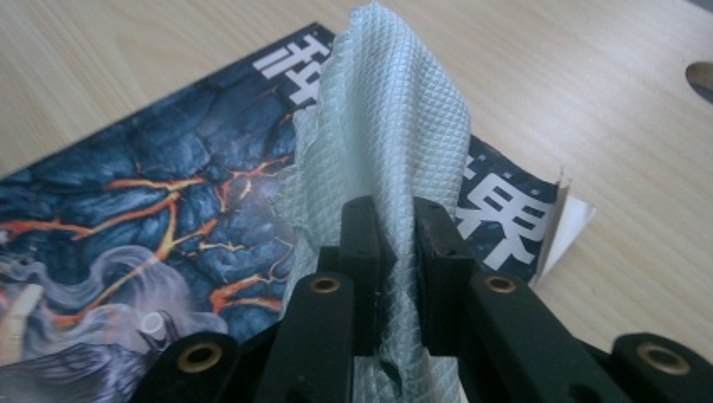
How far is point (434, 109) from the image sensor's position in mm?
124

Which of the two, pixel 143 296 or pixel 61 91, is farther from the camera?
pixel 61 91

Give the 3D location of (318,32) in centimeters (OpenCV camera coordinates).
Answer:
(-2.2, -10.2, 22.1)

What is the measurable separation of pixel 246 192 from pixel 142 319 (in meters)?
0.06

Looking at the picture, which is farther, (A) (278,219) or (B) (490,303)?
(A) (278,219)

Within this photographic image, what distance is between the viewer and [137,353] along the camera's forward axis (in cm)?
12.5

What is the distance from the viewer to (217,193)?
6.21 inches

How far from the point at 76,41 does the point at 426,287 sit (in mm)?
242

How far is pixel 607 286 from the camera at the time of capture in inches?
6.41

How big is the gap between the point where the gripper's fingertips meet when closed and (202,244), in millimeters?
79

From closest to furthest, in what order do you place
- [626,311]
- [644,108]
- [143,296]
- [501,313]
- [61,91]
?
[501,313], [143,296], [626,311], [61,91], [644,108]

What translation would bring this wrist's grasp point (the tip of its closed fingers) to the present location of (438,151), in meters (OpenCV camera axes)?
(0.018, -0.023, 0.007)

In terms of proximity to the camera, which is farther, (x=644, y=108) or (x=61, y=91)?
(x=644, y=108)

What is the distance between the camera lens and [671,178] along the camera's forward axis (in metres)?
0.20

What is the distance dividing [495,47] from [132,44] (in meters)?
0.22

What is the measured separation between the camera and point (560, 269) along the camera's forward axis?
165 millimetres

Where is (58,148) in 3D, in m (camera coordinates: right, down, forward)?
(-0.140, -0.025, 0.171)

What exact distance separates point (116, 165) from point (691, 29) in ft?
1.28

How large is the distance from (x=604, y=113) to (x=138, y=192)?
25.6 cm

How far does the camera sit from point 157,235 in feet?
0.48

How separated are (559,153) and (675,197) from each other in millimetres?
63

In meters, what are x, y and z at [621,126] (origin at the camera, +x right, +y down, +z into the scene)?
(0.157, -0.044, 0.215)

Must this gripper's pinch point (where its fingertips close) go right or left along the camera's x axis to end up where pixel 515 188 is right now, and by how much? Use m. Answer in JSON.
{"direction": "right", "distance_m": 0.071}

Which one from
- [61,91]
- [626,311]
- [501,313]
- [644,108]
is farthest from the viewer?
[644,108]

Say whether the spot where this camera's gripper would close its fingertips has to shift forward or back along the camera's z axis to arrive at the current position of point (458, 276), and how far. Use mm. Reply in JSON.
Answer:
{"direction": "back", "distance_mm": 39}

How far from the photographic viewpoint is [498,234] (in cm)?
16.9

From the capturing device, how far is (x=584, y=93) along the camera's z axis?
0.23 metres
